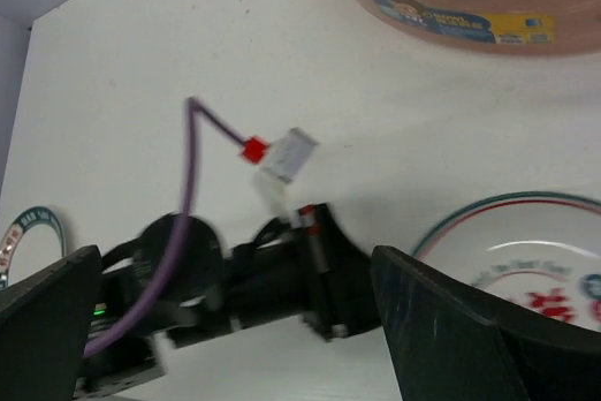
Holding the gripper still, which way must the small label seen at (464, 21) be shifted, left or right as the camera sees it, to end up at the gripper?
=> left
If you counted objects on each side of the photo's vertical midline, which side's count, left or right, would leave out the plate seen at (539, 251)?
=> left
